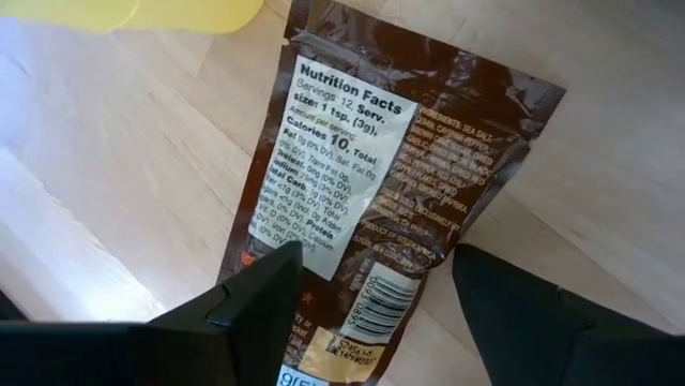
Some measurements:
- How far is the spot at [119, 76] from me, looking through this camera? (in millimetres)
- 135 mm or so.
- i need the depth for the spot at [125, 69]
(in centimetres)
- Somewhere near 13.3 cm.
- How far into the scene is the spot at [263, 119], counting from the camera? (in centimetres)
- 11.6 cm, roughly.
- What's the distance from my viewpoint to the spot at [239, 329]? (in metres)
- That's 0.060 m.
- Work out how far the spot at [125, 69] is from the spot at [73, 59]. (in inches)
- 1.2 in or so.
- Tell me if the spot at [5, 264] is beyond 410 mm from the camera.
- no
